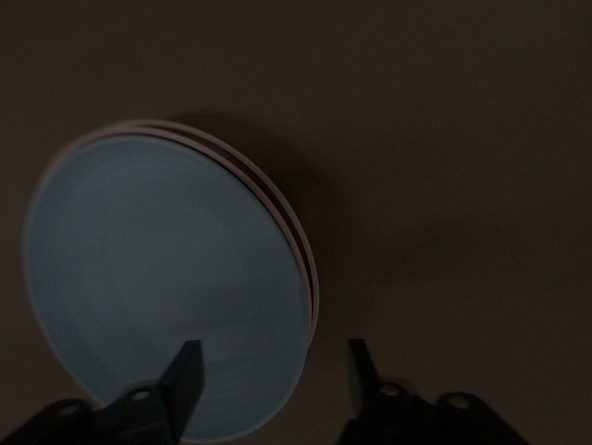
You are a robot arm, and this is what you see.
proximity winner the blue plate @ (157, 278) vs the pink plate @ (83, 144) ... pink plate
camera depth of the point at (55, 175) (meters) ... 0.201
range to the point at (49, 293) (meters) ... 0.237
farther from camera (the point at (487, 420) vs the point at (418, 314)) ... point at (418, 314)
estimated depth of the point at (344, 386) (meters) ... 0.251
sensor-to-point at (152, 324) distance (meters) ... 0.252
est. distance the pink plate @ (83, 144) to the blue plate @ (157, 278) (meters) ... 0.097
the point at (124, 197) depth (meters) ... 0.223
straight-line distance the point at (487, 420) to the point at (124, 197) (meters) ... 0.215
